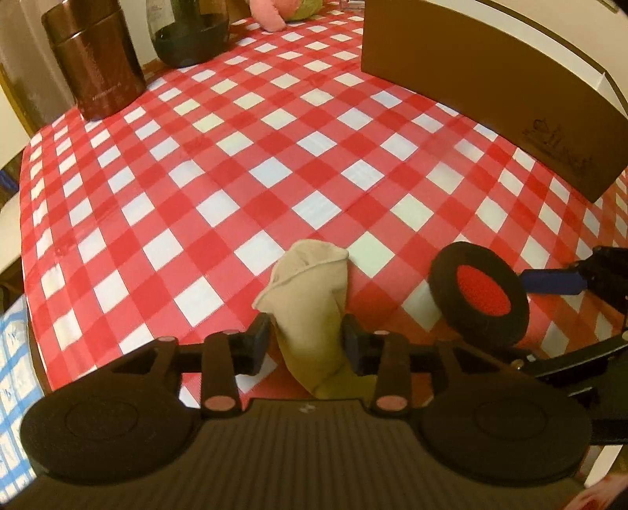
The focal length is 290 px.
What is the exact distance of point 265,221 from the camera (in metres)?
0.214

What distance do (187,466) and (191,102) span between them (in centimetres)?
35.8

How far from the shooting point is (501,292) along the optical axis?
17.3cm

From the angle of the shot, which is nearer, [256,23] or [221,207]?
[221,207]

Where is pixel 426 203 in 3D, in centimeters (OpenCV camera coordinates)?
(9.6, -3.7, 22.0)

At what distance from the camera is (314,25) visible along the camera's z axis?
40.6 centimetres

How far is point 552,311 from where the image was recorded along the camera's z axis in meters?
0.170

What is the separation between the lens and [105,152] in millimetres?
268

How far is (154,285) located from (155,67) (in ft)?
1.300

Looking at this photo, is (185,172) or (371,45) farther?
(371,45)

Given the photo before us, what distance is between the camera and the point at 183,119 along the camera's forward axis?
285 millimetres

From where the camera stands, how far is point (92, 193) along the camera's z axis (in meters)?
0.238

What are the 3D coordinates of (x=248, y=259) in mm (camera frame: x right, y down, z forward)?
(-40, 7, 200)

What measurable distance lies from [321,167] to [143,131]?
0.215 meters

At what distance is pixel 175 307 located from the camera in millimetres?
182

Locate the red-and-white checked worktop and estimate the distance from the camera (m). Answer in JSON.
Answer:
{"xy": [274, 172], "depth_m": 0.239}

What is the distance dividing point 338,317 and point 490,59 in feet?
0.924

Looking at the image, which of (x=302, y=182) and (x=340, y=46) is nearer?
(x=302, y=182)
